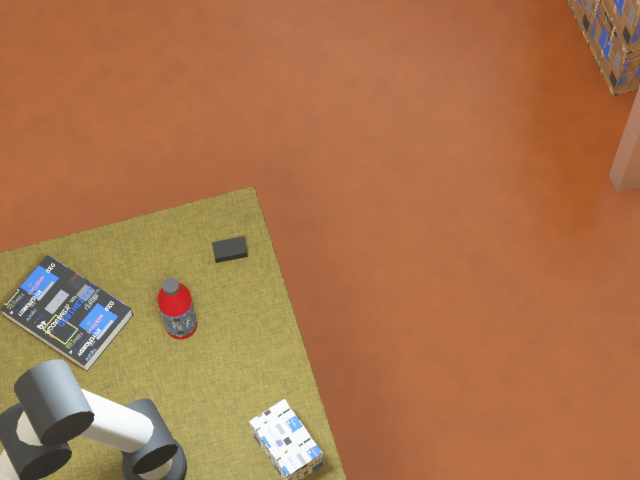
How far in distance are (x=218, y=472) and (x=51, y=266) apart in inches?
21.23

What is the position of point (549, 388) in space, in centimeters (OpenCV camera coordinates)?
(56.4, 36.5, 325.9)

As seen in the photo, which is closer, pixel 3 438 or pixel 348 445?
pixel 3 438

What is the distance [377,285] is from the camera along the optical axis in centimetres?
339.9

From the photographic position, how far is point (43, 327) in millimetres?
2564

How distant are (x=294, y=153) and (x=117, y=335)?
113.4cm

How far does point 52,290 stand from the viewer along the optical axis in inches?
102.39

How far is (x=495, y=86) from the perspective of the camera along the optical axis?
3677 millimetres

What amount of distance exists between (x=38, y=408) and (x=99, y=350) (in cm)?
59.0

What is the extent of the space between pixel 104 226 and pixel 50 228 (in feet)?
2.755

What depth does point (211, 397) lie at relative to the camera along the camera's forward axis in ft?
8.277

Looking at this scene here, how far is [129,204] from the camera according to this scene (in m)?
3.524

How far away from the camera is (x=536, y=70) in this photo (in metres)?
3.699

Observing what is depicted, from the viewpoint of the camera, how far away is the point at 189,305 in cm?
248.5

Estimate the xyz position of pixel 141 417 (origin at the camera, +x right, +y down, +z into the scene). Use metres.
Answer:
(-0.302, 0.300, 2.238)

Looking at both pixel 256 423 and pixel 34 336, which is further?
pixel 34 336

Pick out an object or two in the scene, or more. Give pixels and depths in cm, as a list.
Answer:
- box (286, 442): 240.6 cm

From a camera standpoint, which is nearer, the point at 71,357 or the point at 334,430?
the point at 71,357
